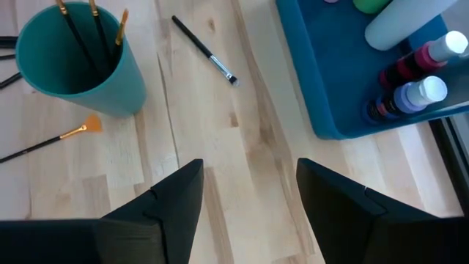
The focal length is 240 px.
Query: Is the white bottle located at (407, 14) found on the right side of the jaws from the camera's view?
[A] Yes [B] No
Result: [A]
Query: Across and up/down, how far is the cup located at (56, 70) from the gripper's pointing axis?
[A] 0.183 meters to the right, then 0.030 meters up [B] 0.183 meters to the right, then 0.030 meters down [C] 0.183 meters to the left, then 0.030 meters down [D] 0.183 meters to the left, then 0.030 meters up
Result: [D]
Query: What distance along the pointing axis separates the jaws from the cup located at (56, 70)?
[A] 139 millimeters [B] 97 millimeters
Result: [A]
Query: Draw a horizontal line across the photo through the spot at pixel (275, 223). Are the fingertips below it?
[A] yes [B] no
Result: [B]
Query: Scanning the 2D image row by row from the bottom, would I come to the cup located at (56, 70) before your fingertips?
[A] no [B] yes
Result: [A]
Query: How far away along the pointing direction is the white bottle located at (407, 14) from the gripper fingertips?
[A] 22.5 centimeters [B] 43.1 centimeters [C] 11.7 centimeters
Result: [A]
